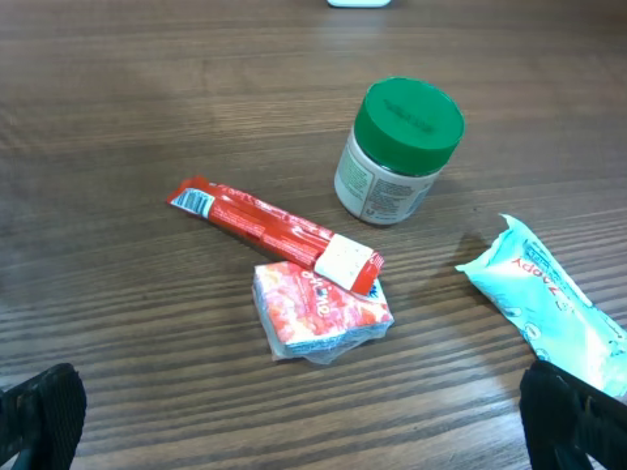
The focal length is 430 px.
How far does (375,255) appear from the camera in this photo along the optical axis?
254 millimetres

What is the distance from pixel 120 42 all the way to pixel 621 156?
49.1 cm

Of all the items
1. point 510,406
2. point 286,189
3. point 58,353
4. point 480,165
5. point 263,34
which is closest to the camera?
point 58,353

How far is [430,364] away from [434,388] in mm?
14

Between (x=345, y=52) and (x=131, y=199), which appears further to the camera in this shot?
(x=345, y=52)

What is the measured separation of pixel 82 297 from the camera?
24.6 centimetres

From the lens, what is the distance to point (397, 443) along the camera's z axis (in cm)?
23.7

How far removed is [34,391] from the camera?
0.08 metres

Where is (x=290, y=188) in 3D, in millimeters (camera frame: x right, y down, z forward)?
(-17, -35, 321)

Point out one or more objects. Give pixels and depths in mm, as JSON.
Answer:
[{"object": "green-lidded jar", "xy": [397, 150], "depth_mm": 253}, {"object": "pale teal pouch", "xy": [551, 307], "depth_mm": 272}, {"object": "red stick packet", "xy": [278, 233], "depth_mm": 262}]

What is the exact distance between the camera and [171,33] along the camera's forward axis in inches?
15.51

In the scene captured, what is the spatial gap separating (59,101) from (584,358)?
41.8cm

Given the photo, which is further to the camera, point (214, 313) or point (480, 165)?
point (480, 165)

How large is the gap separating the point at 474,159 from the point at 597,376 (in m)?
0.19

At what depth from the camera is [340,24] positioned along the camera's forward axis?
1.497 ft

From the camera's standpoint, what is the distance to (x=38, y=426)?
0.253 ft

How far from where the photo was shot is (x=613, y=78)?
1.660 feet

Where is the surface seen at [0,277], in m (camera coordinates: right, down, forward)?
(-0.184, 0.025, 0.243)
